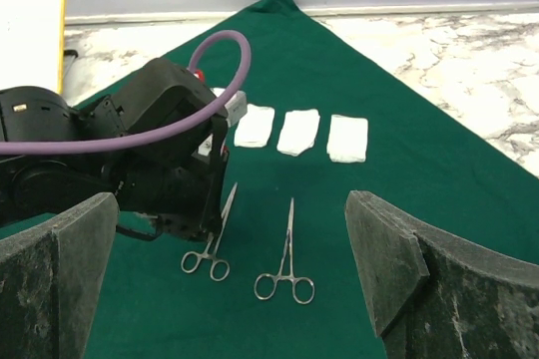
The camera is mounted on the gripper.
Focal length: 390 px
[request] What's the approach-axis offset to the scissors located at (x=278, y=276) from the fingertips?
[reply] Around 89 millimeters to go.
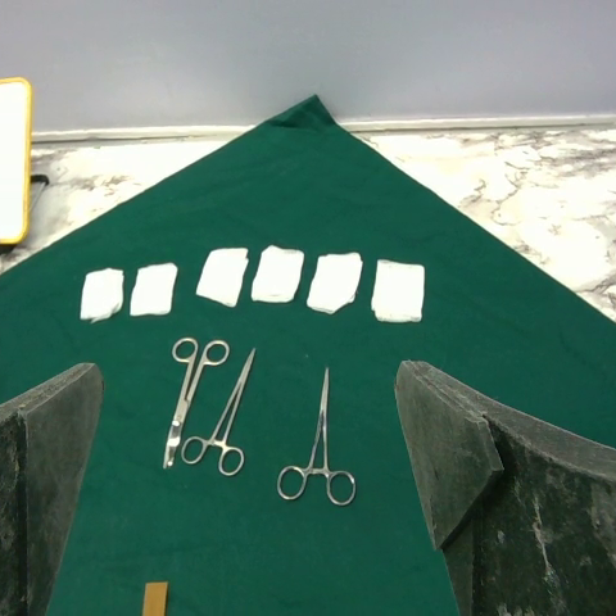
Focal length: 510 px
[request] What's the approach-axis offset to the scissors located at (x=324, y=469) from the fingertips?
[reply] Around 89 millimeters to go.
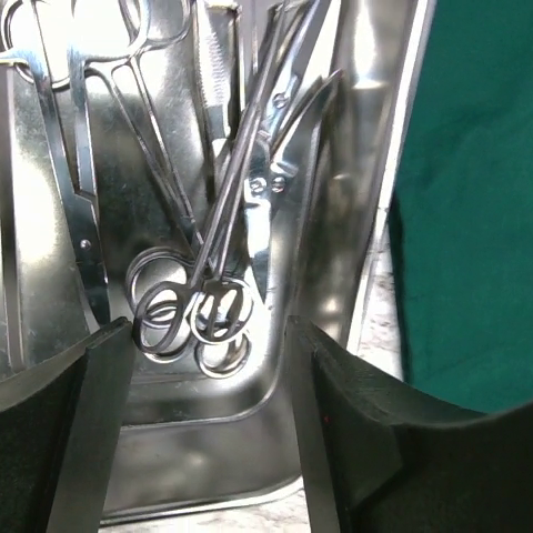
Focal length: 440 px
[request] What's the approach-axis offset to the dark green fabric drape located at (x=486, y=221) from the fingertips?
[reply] Around 73 millimeters to go.
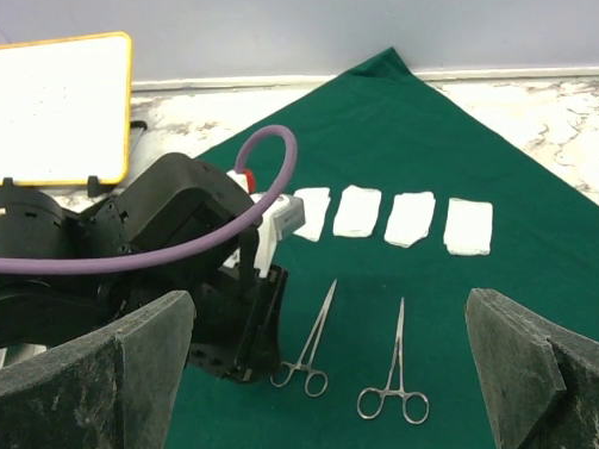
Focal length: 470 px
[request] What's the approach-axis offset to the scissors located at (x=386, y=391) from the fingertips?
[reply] Around 89 millimeters to go.
